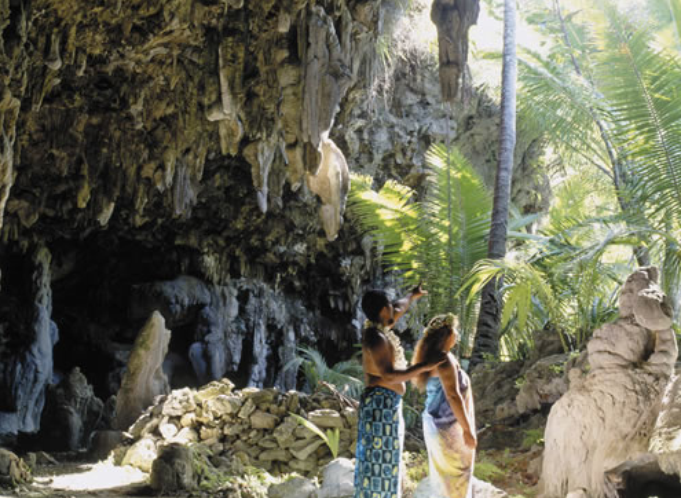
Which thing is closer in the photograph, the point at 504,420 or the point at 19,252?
the point at 504,420

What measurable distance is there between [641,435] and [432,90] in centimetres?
1192

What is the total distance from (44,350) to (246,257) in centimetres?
524

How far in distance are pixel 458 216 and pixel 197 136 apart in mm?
4373

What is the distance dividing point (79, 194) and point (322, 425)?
21.5 ft

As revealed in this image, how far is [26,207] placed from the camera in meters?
13.0

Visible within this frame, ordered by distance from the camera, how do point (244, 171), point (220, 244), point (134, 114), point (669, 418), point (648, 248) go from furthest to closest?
point (220, 244), point (244, 171), point (134, 114), point (648, 248), point (669, 418)

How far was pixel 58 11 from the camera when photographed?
25.2 ft

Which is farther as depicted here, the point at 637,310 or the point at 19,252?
the point at 19,252

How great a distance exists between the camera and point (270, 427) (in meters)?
8.94

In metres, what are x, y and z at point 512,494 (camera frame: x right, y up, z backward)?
(1.61, -2.30, -6.58)

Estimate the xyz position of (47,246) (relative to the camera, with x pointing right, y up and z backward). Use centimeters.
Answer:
(-694, 5, -1623)

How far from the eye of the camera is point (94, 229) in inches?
613

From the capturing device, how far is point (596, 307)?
29.5 ft

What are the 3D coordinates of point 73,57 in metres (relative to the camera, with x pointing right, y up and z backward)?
(-3.35, 2.41, -8.68)

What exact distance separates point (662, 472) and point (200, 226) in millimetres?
12319

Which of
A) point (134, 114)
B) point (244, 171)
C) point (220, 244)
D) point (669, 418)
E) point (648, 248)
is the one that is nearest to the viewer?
point (669, 418)

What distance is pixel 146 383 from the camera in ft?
35.8

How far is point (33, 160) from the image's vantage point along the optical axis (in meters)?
11.8

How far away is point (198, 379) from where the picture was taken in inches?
667

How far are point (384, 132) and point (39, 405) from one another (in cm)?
976

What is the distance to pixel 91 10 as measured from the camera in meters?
7.84

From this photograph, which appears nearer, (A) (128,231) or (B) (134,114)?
(B) (134,114)
